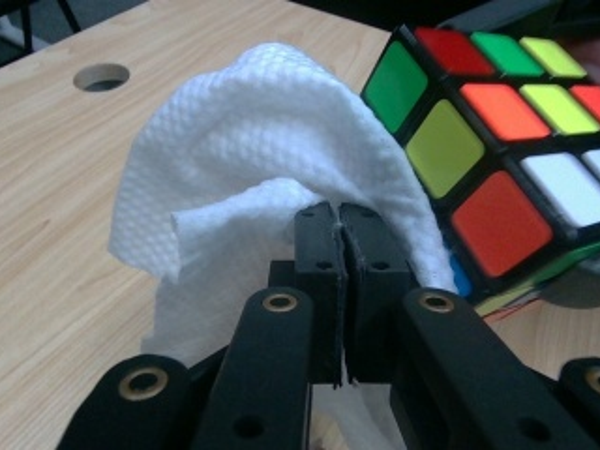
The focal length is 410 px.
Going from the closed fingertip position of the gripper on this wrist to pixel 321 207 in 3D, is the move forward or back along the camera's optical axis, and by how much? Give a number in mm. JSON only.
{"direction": "back", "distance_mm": 19}

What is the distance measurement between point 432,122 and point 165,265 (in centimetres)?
8.3

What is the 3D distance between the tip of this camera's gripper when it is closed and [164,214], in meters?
0.048

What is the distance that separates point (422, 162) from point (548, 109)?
0.086 feet

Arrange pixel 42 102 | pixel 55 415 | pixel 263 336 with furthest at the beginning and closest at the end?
pixel 42 102, pixel 55 415, pixel 263 336

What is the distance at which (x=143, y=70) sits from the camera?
1.260ft

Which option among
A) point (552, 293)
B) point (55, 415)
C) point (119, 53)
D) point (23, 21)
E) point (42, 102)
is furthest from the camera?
point (23, 21)

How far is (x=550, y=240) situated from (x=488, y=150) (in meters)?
0.018

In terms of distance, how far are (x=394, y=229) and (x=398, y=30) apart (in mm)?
42

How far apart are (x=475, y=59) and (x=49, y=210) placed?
10.87 inches

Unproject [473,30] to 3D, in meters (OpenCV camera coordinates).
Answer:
(0.041, -0.046, 0.096)

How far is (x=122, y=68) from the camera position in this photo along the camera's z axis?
1.263 feet

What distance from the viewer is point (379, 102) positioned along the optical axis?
0.278 feet

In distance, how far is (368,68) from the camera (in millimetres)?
409

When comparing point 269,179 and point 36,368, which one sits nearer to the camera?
point 269,179

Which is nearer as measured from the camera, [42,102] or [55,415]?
[55,415]

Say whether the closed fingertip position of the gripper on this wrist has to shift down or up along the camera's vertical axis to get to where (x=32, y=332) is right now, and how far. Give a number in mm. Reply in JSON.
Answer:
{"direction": "down", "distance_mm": 50}

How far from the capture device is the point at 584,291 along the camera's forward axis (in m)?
0.080

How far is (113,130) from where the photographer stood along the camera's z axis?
1.070 feet

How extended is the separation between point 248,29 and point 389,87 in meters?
0.410

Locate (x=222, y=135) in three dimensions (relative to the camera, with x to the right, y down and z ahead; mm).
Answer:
(-19, -22, 99)

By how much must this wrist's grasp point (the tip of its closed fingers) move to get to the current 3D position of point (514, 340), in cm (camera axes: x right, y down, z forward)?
(11.2, 5.7, 11.4)

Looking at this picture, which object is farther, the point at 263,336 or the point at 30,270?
the point at 30,270

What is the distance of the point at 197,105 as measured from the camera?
98 millimetres

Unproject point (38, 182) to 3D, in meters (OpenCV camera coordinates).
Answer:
(-0.185, -0.030, 0.285)

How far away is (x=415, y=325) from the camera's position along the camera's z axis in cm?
6.3

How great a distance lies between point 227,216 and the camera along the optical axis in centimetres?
9.6
